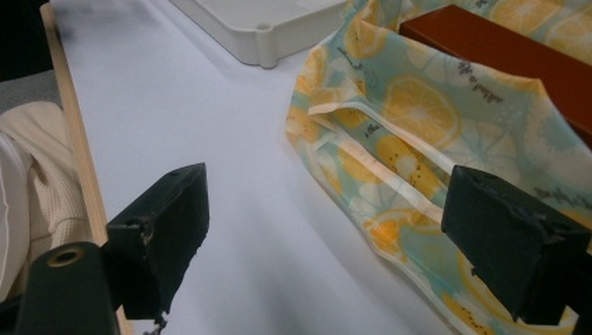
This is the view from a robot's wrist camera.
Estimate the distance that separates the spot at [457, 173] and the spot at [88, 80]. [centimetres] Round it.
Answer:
33 centimetres
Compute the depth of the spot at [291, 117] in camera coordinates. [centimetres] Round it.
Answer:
22 centimetres
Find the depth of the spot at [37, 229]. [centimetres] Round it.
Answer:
23 centimetres
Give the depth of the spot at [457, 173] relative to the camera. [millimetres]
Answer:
88 millimetres
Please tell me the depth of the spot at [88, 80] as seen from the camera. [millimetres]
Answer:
292 millimetres
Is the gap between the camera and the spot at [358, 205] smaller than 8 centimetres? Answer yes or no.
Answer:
no
